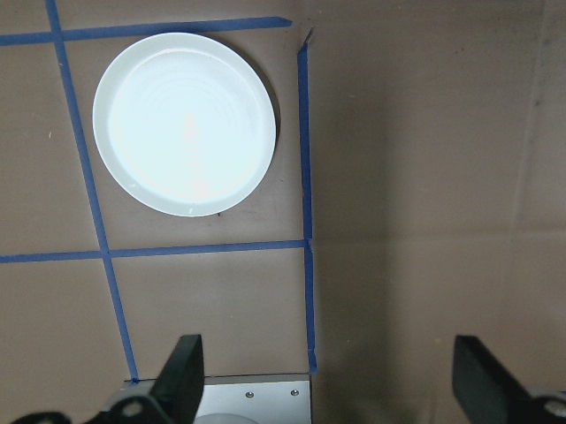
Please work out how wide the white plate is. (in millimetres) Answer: approx. 186 millimeters
